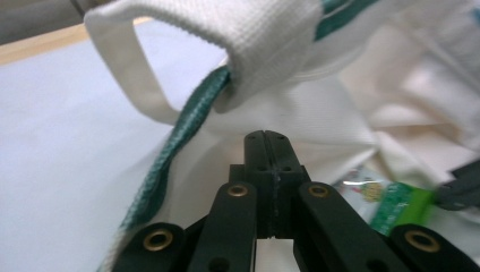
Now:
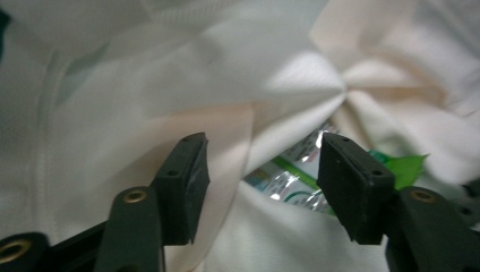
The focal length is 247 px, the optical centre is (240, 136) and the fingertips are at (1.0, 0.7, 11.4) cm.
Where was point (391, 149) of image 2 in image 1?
[413, 184]
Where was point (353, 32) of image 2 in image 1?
[371, 79]
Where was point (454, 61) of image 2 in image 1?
[463, 101]
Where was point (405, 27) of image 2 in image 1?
[418, 75]
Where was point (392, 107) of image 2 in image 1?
[409, 143]
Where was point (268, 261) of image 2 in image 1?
out of view
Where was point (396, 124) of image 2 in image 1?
[418, 161]
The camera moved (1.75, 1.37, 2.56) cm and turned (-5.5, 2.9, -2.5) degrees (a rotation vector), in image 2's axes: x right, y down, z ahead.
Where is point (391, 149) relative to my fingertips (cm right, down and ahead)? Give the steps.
Same point in image 1: (413, 184)
Lens distortion: small
Corrected for the turn = (413, 184) rotated by (5.5, -2.9, 2.5) degrees = (391, 165)
Shift in y = 165 - 149 = 16 px
Pixels from centre = 165 - 136 = 29 px
Depth = (focal length * move down - pixels from centre * move ahead) / shift = (247 * 1.37 - 29 * 2.56) / 16 = (338.39 - 74.24) / 16 = 264.15 / 16 = 16.5 cm
Right of the camera = (x - centre x) * depth / focal length = (391 - 240) * 16.5 / 247 = 10.1 cm
Down from the camera = (y - centre y) * depth / focal length = (149 - 136) * 16.5 / 247 = 0.9 cm
Offset = (right, down, depth) - fingertips = (10.1, 0.9, 16.5) - (1.0, 0.7, 11.4) = (9.1, 0.2, 5.1) cm
Between the fingers? no
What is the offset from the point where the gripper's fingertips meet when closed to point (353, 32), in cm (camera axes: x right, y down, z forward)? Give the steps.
Same point in image 1: (371, 79)
Lens distortion: small
Corrected for the turn = (371, 79) rotated by (5.5, -2.9, 2.5) degrees = (361, 61)
Shift in y = 61 - 32 = 29 px
Pixels from centre = 61 - 136 = -75 px
Depth = (focal length * move down - pixels from centre * move ahead) / shift = (247 * 1.37 - (-75) * 2.56) / 29 = (338.39 - (-192)) / 29 = 530.39 / 29 = 18.3 cm
Right of the camera: about 8.5 cm
Down from the camera: about -7.8 cm
Offset = (right, down, depth) - fingertips = (8.5, -7.8, 18.3) - (1.0, 0.7, 11.4) = (7.5, -8.5, 6.9) cm
Between the fingers? no
